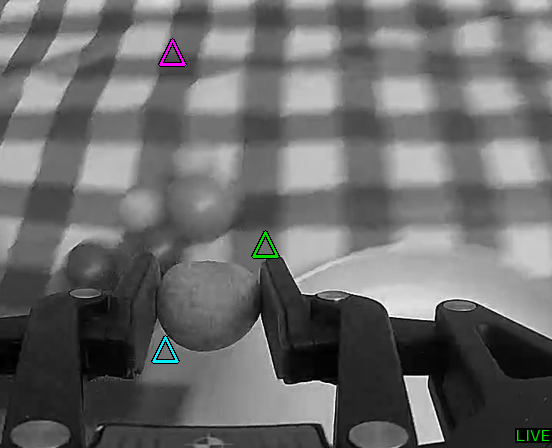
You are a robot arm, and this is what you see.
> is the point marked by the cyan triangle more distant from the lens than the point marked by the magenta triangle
No.
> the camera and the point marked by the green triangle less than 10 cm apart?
No.
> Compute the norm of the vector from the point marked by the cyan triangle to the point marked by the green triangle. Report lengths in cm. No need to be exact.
8 cm.
